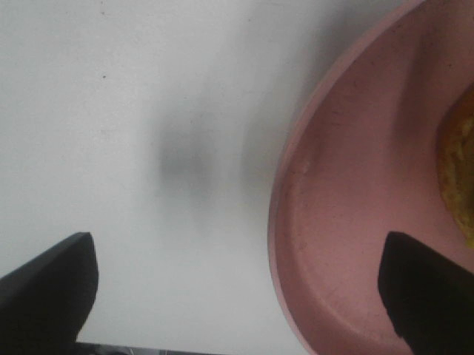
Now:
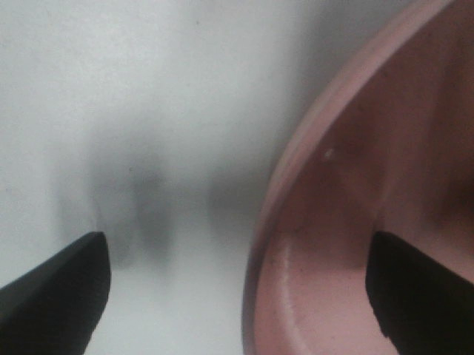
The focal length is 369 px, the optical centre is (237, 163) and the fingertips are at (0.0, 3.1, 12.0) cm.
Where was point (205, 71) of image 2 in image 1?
[251, 53]
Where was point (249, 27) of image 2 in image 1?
[284, 24]
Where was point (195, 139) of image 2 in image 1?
[239, 101]
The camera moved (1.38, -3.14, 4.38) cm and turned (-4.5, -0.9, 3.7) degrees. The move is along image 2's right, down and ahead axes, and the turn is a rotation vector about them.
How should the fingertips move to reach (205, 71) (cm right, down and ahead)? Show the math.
Same point in image 1: (251, 53)
Lens distortion: small
With the camera's turn undone = (251, 53) rotated by (4.5, 0.9, -3.7) degrees = (249, 20)
Parallax in y = 20 - 71 = -51 px
Pixels from centre = 20 - 163 = -143 px
Depth = (focal length * move down - pixels from centre * move ahead) / parallax = (369 * (-3.14) - (-143) * 4.38) / (-51) = (-1158.66 - (-626.34)) / (-51) = -532.32 / (-51) = 10.4 cm
Right of the camera = (x - centre x) * depth / focal length = (205 - 237) * 10.4 / 369 = -0.9 cm
Down from the camera = (y - centre y) * depth / focal length = (71 - 163) * 10.4 / 369 = -2.6 cm
From the fingertips = (right, down, depth) - fingertips = (-0.9, -2.6, 10.4) - (0.0, 3.1, 12.0) = (-0.9, -5.7, -1.6) cm
If I closed now, would that point be between the fingertips? no
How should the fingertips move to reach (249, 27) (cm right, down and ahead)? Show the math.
Same point in image 1: (284, 24)
Lens distortion: small
With the camera's turn undone = (284, 24) rotated by (4.5, 0.9, -3.7) degrees = (281, -14)
Parallax in y = -14 - 27 = -41 px
Pixels from centre = -14 - 163 = -177 px
Depth = (focal length * move down - pixels from centre * move ahead) / parallax = (369 * (-3.14) - (-177) * 4.38) / (-41) = (-1158.66 - (-775.26)) / (-41) = -383.4 / (-41) = 9.4 cm
Right of the camera = (x - centre x) * depth / focal length = (249 - 237) * 9.4 / 369 = 0.3 cm
Down from the camera = (y - centre y) * depth / focal length = (27 - 163) * 9.4 / 369 = -3.5 cm
From the fingertips = (right, down, depth) - fingertips = (0.3, -3.5, 9.4) - (0.0, 3.1, 12.0) = (0.3, -6.6, -2.6) cm
If I closed now, would that point be between the fingertips? no
